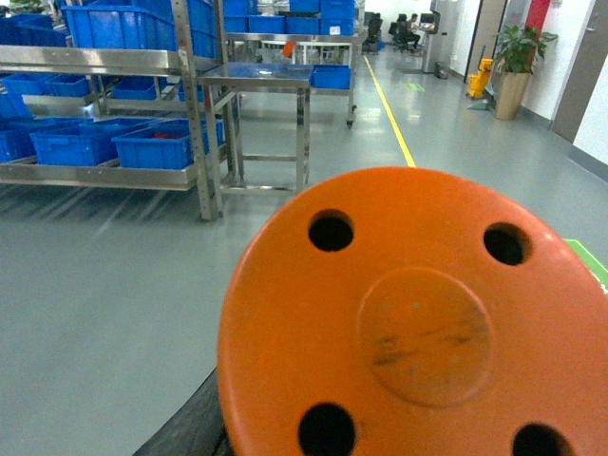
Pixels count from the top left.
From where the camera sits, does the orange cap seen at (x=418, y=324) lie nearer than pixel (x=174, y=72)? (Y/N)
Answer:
Y
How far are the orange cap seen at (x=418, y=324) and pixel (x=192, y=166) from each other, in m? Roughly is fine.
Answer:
around 2.10m
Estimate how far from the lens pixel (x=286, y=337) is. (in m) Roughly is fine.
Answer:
around 0.07m
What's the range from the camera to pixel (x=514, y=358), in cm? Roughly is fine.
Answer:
around 7cm
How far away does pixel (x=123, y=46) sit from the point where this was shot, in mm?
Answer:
around 1650mm
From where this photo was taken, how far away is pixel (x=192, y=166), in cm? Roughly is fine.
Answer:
around 203cm
